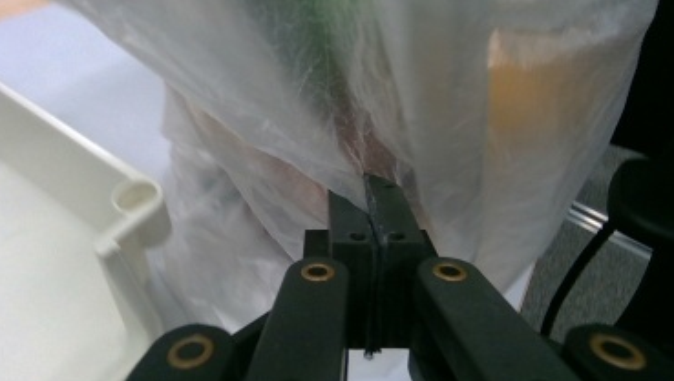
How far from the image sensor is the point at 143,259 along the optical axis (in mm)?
157

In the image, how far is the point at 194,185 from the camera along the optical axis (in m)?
0.251

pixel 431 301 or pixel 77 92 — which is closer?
pixel 431 301

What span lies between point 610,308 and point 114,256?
4.095ft

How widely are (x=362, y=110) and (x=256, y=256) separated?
128mm

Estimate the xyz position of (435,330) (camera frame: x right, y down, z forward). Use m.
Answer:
(0.016, 0.023, 0.065)

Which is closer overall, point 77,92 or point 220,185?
point 220,185

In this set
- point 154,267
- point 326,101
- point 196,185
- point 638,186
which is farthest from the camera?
point 638,186

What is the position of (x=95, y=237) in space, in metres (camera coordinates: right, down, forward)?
(-0.138, 0.027, 0.220)

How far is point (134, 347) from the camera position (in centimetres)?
18.5

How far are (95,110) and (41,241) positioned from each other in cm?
12.0

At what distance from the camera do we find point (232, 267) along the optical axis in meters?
0.218

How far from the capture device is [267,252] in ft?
0.732

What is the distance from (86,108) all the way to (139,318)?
7.95 inches

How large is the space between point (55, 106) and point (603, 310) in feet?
4.071

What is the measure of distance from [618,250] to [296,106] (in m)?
1.361

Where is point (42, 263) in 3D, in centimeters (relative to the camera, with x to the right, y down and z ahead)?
(-15.9, 4.0, 20.6)

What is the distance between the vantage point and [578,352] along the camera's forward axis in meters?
0.057

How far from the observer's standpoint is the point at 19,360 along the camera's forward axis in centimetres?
17.6

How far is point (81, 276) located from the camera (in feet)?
0.671

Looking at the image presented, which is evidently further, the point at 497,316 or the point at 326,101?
the point at 326,101

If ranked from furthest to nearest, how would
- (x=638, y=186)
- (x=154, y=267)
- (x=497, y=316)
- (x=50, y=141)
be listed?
(x=638, y=186) > (x=154, y=267) > (x=50, y=141) > (x=497, y=316)

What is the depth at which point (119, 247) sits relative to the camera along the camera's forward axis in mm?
140
